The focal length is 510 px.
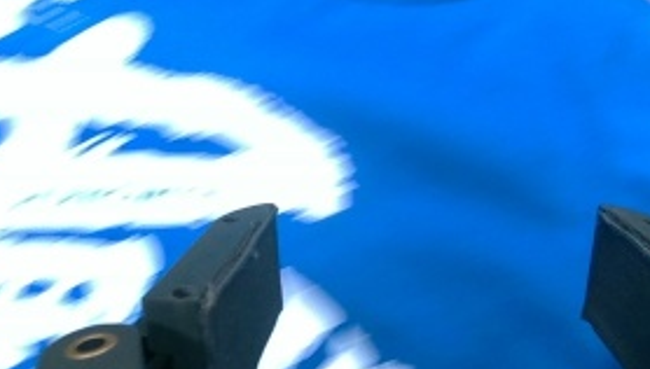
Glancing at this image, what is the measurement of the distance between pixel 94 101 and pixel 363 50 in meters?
0.088

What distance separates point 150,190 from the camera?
151 mm

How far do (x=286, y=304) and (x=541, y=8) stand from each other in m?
0.146

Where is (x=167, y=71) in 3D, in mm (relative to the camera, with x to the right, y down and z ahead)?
(-51, -37, 175)

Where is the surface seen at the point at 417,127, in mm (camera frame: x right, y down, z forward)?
(30, -18, 160)

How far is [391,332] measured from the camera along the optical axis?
0.415 ft

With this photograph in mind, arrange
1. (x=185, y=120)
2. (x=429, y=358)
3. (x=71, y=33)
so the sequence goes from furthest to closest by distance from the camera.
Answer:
(x=71, y=33), (x=185, y=120), (x=429, y=358)

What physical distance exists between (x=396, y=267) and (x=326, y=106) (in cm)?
5.9

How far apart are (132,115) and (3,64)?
0.159 feet

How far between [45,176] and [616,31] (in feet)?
0.647

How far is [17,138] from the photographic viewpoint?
0.161 meters

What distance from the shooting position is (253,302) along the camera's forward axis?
84 mm

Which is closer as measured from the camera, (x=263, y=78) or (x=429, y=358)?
(x=429, y=358)

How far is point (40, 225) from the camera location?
145 mm

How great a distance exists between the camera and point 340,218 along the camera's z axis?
14.5 centimetres

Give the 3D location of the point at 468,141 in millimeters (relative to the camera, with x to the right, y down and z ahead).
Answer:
(46, -14, 157)

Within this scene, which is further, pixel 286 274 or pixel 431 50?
pixel 431 50

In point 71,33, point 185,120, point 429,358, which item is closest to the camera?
point 429,358

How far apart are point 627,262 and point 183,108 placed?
134 mm

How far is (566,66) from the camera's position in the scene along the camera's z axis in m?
0.172

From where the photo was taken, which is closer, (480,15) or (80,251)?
(80,251)

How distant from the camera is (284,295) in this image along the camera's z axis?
0.438ft

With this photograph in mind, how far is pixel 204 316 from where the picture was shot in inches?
2.65
